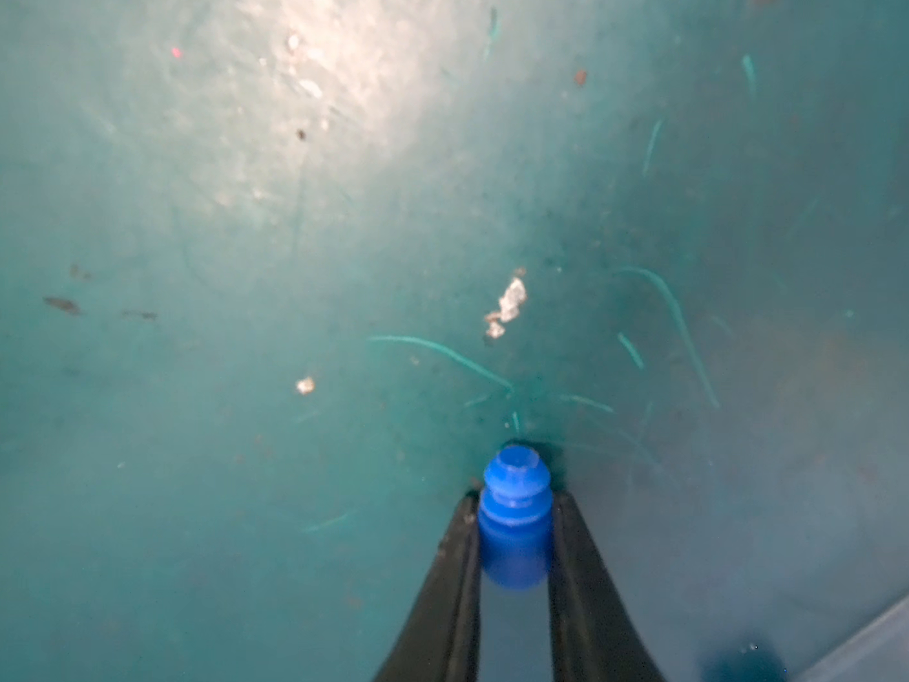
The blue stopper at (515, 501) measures 0.6 inches across.
